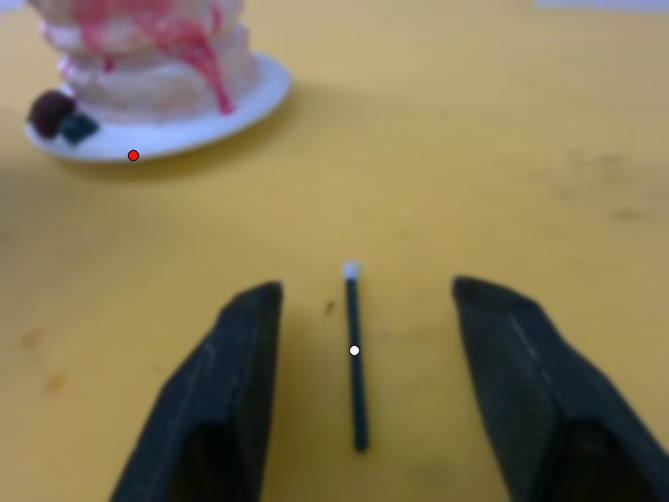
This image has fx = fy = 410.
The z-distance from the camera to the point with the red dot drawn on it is 0.16 metres.
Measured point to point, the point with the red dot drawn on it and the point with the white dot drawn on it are 0.12 metres apart.
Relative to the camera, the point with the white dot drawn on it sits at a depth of 0.10 metres.
